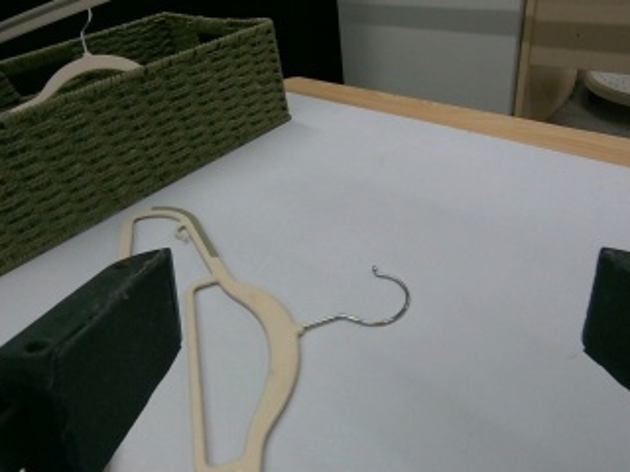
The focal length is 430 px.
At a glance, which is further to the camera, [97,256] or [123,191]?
[123,191]

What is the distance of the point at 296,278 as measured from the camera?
0.327 metres

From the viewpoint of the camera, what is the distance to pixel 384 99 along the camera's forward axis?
0.608m

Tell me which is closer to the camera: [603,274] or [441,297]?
[603,274]

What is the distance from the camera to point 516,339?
0.250 meters

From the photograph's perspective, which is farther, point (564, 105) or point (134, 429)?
point (564, 105)

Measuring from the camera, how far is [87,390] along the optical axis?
6.5 centimetres

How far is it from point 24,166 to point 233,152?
206 mm

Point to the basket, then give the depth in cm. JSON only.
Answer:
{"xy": [123, 126], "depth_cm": 42.1}

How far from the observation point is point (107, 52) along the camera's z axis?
24.22 inches

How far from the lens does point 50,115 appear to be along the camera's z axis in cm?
37.7

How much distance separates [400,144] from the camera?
46.2cm

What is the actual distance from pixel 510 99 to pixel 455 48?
262 millimetres

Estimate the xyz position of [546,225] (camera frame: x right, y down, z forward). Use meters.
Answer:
(0.181, -0.009, 0.323)

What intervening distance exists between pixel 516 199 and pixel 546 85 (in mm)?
1463

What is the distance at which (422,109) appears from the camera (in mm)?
567

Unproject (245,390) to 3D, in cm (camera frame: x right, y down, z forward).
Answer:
(-4.1, 9.2, 25.8)

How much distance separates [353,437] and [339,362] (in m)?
0.047
